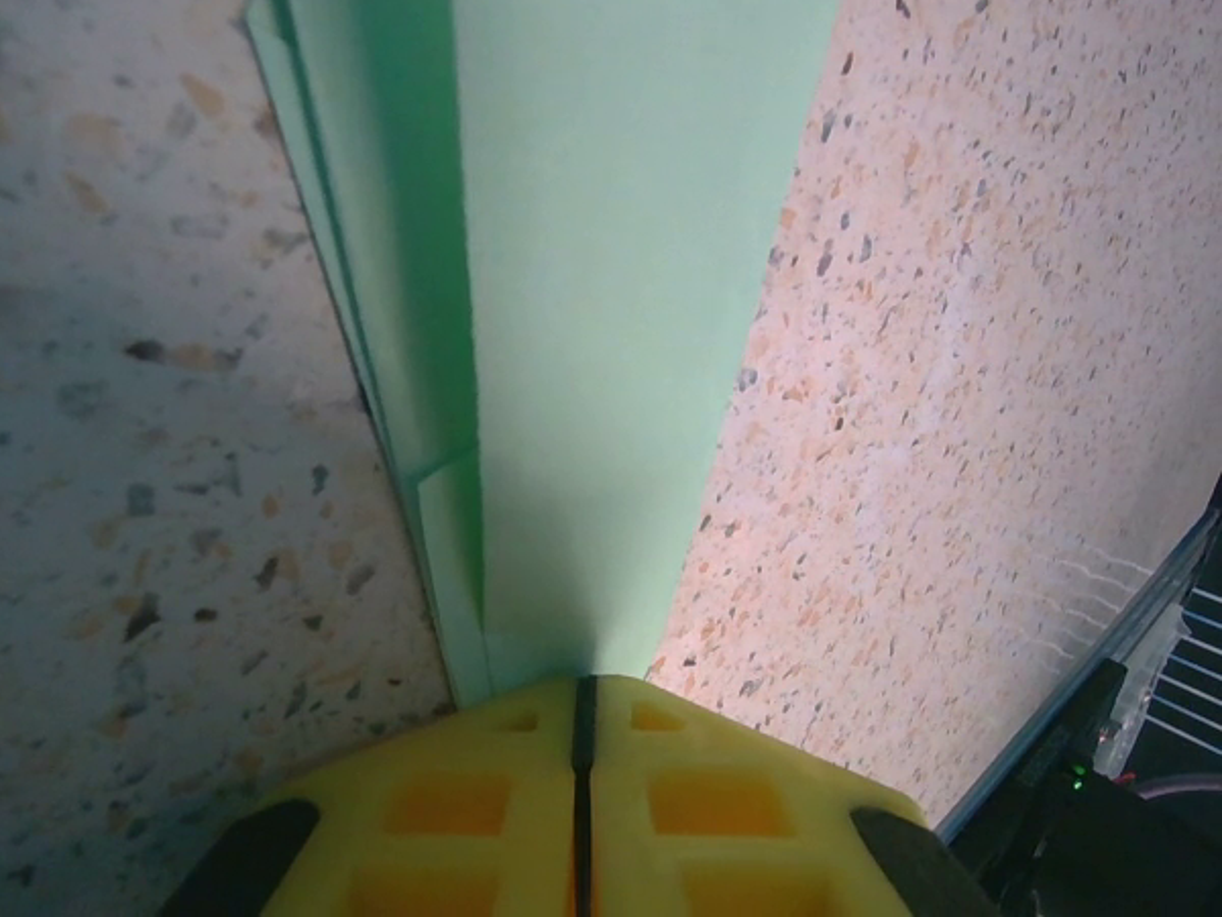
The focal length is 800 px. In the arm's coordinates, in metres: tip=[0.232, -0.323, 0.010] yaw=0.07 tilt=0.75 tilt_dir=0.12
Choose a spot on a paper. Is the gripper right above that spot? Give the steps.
Paper: pixel (591, 96)
Going straight down, the gripper lands at: (569, 709)
Offset right in the picture ≈ 0.000 m
Offset up in the picture ≈ 0.068 m
Picture right, in the arm's axes = (cos(yaw), sin(yaw)) = (cos(0.07), sin(0.07)) = (0.998, 0.070)
Picture up, in the arm's axes = (-sin(yaw), cos(yaw)) = (-0.070, 0.998)
Move = offset right · picture right + offset up · picture up = 0.000 · (0.998, 0.070) + 0.068 · (-0.070, 0.998) = (-0.005, 0.068) m
Target = tip + move = (0.232, -0.323) + (-0.005, 0.068) = (0.227, -0.255) m
Length of the move = √((-0.005)² + 0.068²) = 0.068 m
Lined up (within 0.02 m)? 0.068 ≥ 0.02, so no
